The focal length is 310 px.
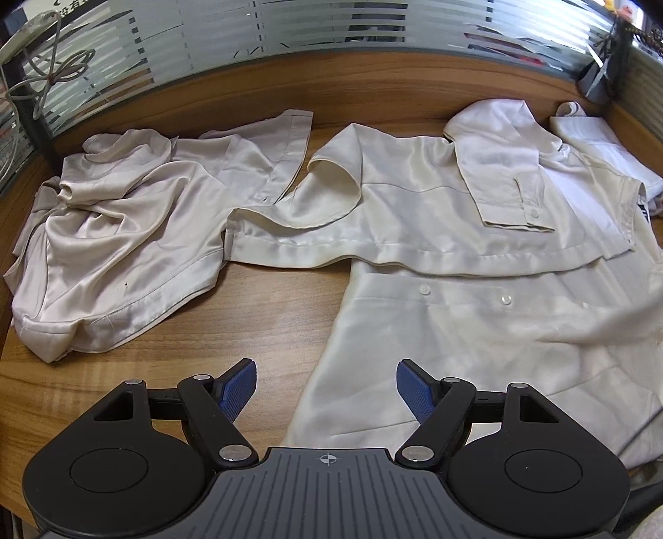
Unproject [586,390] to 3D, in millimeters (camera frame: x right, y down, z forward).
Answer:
(232, 92, 196)

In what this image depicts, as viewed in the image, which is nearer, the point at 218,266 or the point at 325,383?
the point at 325,383

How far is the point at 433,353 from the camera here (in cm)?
23.8

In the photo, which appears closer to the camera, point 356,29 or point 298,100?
point 356,29

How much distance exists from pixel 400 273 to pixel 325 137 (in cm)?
27.8

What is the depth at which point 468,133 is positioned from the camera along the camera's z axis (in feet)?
1.305

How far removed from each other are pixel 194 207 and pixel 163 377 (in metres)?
0.204

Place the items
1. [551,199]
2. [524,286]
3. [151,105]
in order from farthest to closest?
1. [151,105]
2. [551,199]
3. [524,286]

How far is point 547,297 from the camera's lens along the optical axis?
25.3cm

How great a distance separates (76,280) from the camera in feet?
0.935

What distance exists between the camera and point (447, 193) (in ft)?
1.116

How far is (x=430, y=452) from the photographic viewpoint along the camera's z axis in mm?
59

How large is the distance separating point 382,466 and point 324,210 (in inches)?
12.25

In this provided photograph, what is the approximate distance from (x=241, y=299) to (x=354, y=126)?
292 mm

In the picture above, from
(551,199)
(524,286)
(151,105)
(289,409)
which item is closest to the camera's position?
(289,409)

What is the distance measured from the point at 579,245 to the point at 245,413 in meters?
0.402

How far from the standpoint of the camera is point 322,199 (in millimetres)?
347

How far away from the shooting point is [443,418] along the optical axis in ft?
0.237

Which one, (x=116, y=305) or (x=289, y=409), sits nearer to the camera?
(x=289, y=409)

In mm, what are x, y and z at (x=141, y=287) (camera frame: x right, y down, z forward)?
(-193, -1, 281)

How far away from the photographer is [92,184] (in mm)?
308

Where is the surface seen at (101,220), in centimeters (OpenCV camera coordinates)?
(-29.5, -8.9, 32.1)

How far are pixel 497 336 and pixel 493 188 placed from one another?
20.8 cm
